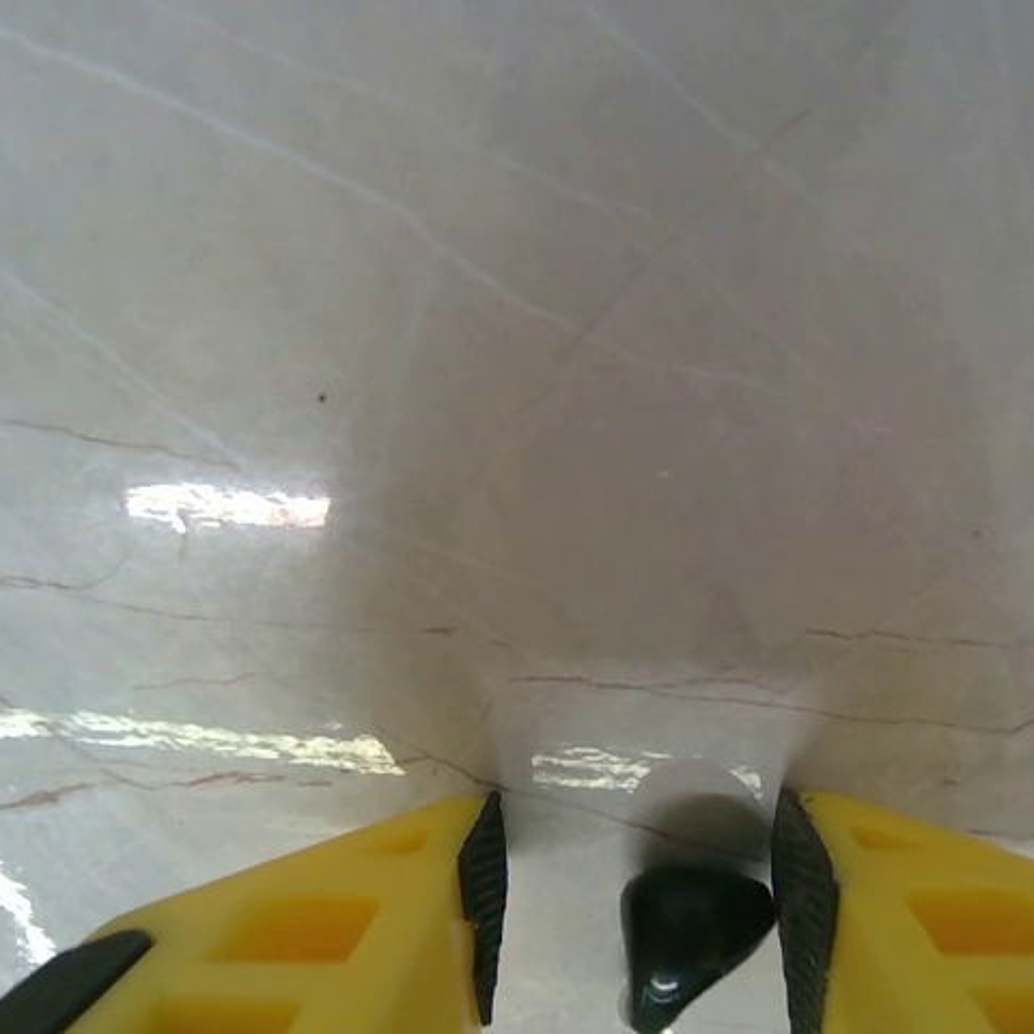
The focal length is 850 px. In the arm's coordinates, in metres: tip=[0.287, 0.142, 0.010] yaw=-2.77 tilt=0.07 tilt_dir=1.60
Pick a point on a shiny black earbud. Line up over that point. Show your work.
Shiny black earbud: pixel (694, 942)
Where the gripper would land: (636, 833)
Offset right in the image ≈ 0.007 m
Offset up in the image ≈ -0.007 m
Image right, in the arm's axes = (cos(yaw), sin(yaw)) = (cos(-2.77), sin(-2.77)) = (-0.932, -0.363)
Image up, in the arm's axes = (-sin(yaw), cos(yaw)) = (0.363, -0.932)
Move = offset right × image right + offset up × image up = 0.007 × (-0.932, -0.363) + (-0.007) × (0.363, -0.932) = (-0.009, 0.004) m
Target = tip + move = (0.287, 0.142) + (-0.009, 0.004) = (0.278, 0.146) m
Length of the move = √((-0.009)² + 0.004²) = 0.010 m
Lined up before moving (within 0.02 m)? 0.010 < 0.02, so yes
